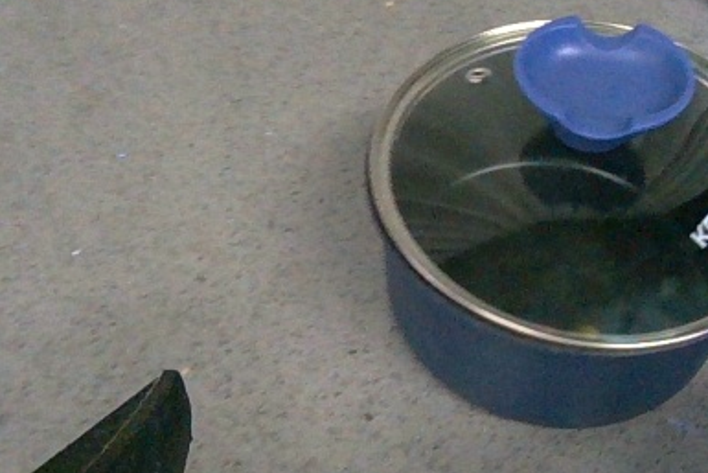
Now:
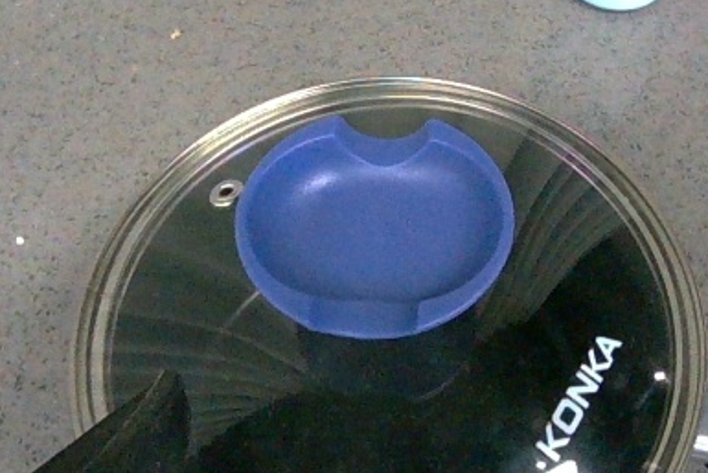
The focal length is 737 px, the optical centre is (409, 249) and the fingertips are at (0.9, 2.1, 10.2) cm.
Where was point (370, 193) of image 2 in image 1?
[599, 63]
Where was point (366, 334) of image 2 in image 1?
[598, 133]
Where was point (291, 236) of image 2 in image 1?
[548, 78]
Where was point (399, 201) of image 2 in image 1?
[619, 69]
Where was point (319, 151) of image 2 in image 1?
[565, 35]
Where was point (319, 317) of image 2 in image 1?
[568, 118]
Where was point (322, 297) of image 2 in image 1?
[570, 110]
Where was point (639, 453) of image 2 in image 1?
out of view
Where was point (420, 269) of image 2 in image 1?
[632, 104]
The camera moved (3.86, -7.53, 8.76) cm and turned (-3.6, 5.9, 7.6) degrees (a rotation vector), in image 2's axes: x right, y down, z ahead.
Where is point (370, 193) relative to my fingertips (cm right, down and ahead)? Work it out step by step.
In image 1: (599, 63)
Lens distortion: small
With the camera's turn undone = (599, 63) rotated by (3.6, -5.9, -7.6) degrees = (494, -2)
Parallax in y = -2 - 193 = -195 px
Pixels from centre = -2 - 249 = -251 px
Depth = (focal length * move down - pixels from centre * move ahead) / parallax = (737 * (-7.53) - (-251) * 8.76) / (-195) = (-5549.61 - (-2198.76)) / (-195) = -3350.85 / (-195) = 17.2 cm
Right of the camera = (x - centre x) * depth / focal length = (370 - 409) * 17.2 / 737 = -0.9 cm
Down from the camera = (y - centre y) * depth / focal length = (193 - 249) * 17.2 / 737 = -1.3 cm
Offset = (right, down, depth) - fingertips = (-0.9, -1.3, 17.2) - (0.9, 2.1, 10.2) = (-1.8, -3.4, 7.0) cm
Between the fingers? no
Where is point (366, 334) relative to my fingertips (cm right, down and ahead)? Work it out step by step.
In image 1: (598, 133)
Lens distortion: small
With the camera's turn undone = (598, 133) rotated by (3.6, -5.9, -7.6) degrees = (501, 69)
Parallax in y = 69 - 334 = -265 px
Pixels from centre = 69 - 249 = -180 px
Depth = (focal length * move down - pixels from centre * move ahead) / parallax = (737 * (-7.53) - (-180) * 8.76) / (-265) = (-5549.61 - (-1576.8)) / (-265) = -3972.81 / (-265) = 15.0 cm
Right of the camera = (x - centre x) * depth / focal length = (366 - 409) * 15.0 / 737 = -0.9 cm
Down from the camera = (y - centre y) * depth / focal length = (334 - 249) * 15.0 / 737 = 1.7 cm
Offset = (right, down, depth) - fingertips = (-0.9, 1.7, 15.0) - (0.9, 2.1, 10.2) = (-1.8, -0.4, 4.8) cm
Between the fingers? no
